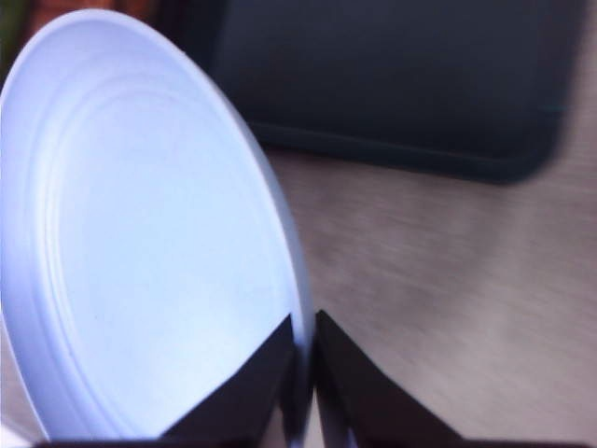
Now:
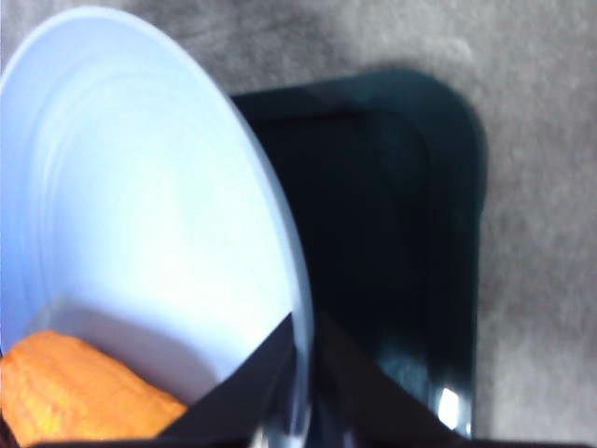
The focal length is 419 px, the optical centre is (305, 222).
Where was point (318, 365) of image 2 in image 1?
on the gripper
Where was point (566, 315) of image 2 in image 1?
out of view
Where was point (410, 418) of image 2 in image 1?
on the gripper
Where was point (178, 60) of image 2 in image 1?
out of view
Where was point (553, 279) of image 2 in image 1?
out of view
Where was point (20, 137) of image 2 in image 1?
out of view
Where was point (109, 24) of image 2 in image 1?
out of view
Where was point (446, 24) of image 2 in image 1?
out of view
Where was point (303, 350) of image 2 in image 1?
moved
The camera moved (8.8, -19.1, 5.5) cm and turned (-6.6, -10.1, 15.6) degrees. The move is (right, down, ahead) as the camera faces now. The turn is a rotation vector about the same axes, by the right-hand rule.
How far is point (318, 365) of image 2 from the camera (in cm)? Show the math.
In image 1: it moves with the camera, so can't triangulate
Depth by eye ≈ 10.4 cm
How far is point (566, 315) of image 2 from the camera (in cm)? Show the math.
In image 1: out of view, so can't triangulate
Depth by eye ≈ 10.5 cm
